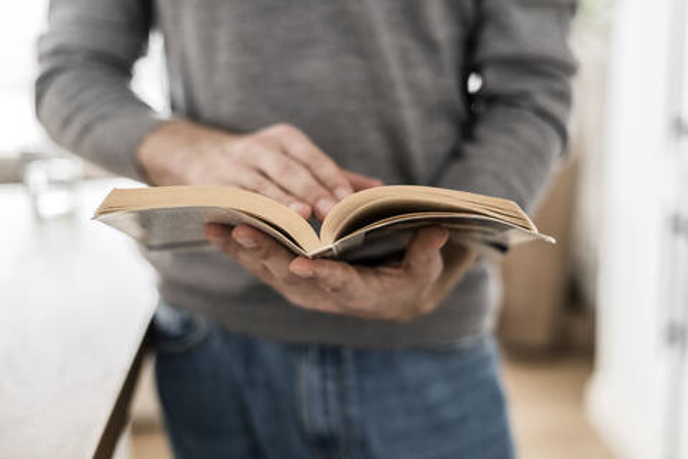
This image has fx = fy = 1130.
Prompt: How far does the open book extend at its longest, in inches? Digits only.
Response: 9.4

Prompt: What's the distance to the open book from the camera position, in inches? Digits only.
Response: 22.9

